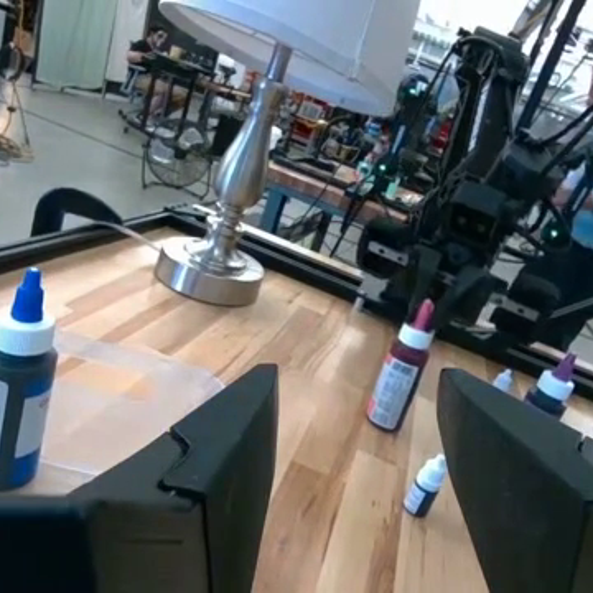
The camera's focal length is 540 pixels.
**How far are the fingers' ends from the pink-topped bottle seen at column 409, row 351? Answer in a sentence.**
The separation between the fingertips and the pink-topped bottle seen at column 409, row 351 measures 360 millimetres.

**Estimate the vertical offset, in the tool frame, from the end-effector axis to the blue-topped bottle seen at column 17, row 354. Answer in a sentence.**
The gripper's vertical error to the blue-topped bottle seen at column 17, row 354, expressed in its own frame, is 57 millimetres down.

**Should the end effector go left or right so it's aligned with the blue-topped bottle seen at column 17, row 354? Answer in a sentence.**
To center on the blue-topped bottle seen at column 17, row 354, the arm must translate left.

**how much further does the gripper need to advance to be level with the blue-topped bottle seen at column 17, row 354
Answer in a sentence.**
The approach-axis offset between the TCP and the blue-topped bottle seen at column 17, row 354 is 138 millimetres.

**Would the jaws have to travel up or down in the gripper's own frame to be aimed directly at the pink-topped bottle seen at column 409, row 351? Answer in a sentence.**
To aim directly at the pink-topped bottle seen at column 409, row 351, the end effector must shift, in its own frame, down.

